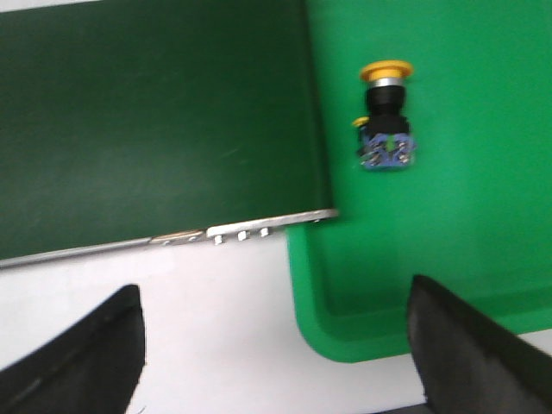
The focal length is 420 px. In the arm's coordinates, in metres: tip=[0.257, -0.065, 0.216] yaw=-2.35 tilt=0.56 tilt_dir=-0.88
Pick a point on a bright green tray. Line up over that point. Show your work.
Bright green tray: at (462, 219)
Where the gripper would land: (267, 293)
Error right in the picture ≈ 0.154 m
Error up in the picture ≈ 0.052 m
Picture right, in the arm's axes = (cos(yaw), sin(yaw)) = (cos(-2.35), sin(-2.35)) = (-0.703, -0.711)
Picture up, in the arm's axes = (-sin(yaw), cos(yaw)) = (0.711, -0.703)
Move = error right · picture right + error up · picture up = 0.154 · (-0.703, -0.711) + 0.052 · (0.711, -0.703) = (-0.071, -0.146) m
New position = tip + move = (0.257, -0.065) + (-0.071, -0.146) = (0.186, -0.211) m
Length of the move = √((-0.071)² + (-0.146)²) = 0.162 m
Lined up before the move (within 0.02 m)? 0.162 ≥ 0.02, so no
